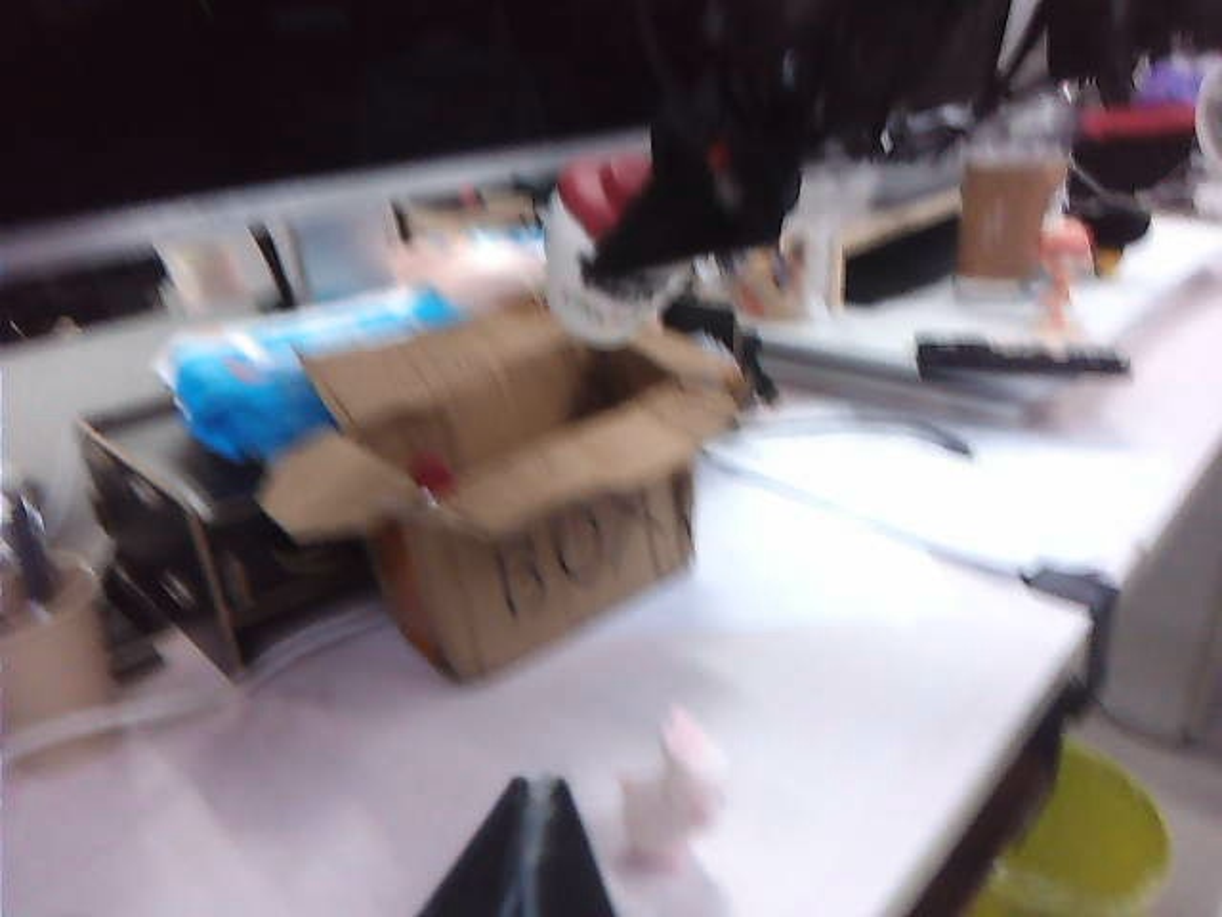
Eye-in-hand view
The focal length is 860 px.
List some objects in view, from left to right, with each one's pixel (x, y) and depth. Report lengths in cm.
- beige pen holder: [54, 661]; 43.6 cm
- blue plastic wipes package: [243, 390]; 50.5 cm
- cardboard box: [510, 480]; 43.2 cm
- pink toy figurine: [661, 810]; 36.9 cm
- orange toy figurine: [1066, 245]; 81.4 cm
- yellow-green bin: [1100, 845]; 104.9 cm

